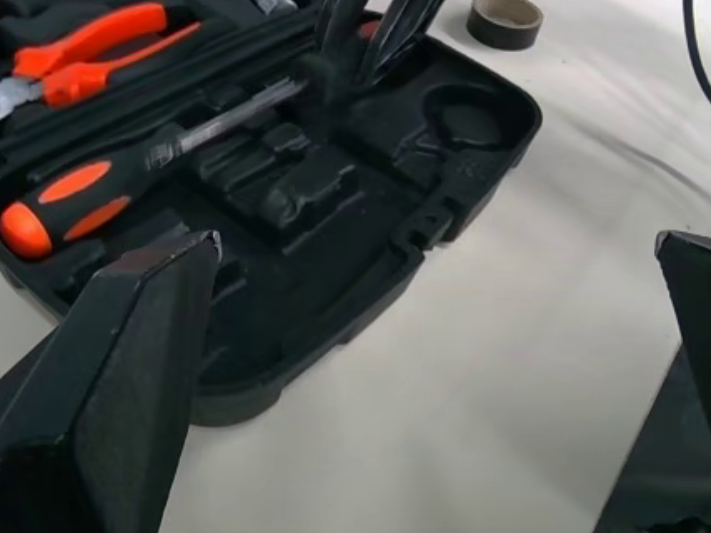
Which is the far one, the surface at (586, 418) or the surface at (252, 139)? the surface at (252, 139)
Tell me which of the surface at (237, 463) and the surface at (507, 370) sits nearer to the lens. the surface at (237, 463)
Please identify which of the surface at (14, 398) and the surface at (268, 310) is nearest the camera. the surface at (14, 398)
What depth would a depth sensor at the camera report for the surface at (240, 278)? about 249 millimeters
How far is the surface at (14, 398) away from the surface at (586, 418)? about 216 millimeters
